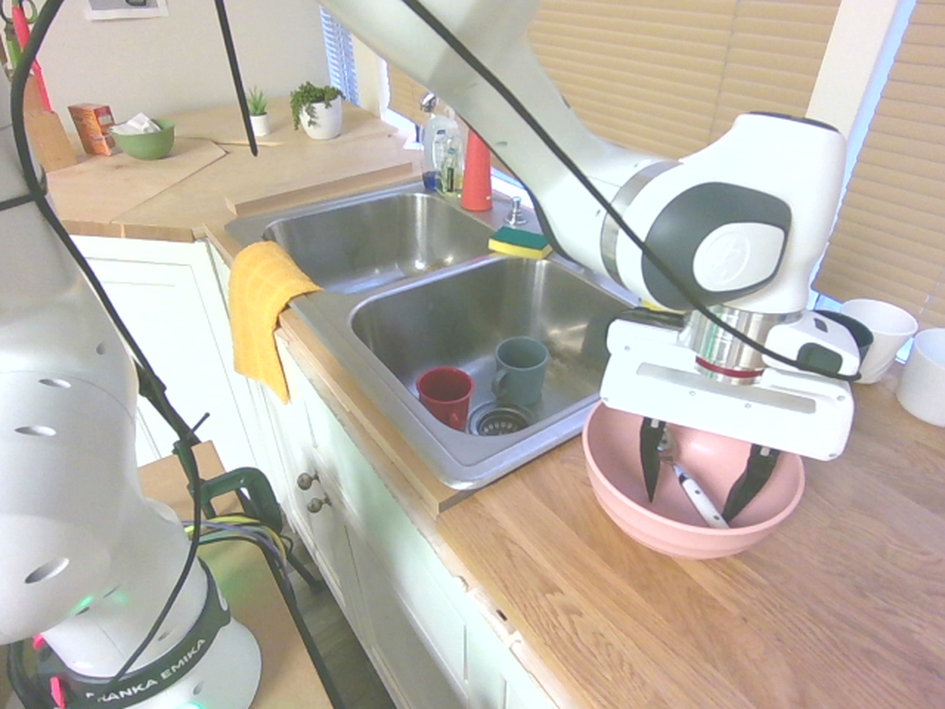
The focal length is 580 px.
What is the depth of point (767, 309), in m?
0.420
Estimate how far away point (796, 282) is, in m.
0.416
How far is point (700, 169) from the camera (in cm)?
36.6
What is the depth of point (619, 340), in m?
0.504
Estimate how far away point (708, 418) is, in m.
0.496
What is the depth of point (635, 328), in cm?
50.6
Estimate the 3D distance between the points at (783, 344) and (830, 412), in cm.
7.5
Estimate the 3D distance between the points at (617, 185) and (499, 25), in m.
0.159
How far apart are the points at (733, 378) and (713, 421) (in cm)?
5.1
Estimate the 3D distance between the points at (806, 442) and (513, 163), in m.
0.321
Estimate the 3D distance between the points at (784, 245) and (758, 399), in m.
0.148
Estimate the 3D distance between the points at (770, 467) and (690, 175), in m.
0.274
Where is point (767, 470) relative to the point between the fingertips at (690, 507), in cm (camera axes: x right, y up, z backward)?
4.4, 4.7, 5.9
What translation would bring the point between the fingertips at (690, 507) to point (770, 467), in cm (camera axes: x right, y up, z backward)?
4.5, 5.0, 6.1
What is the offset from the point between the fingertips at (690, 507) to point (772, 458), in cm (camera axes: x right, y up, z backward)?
4.5, 5.8, 6.5
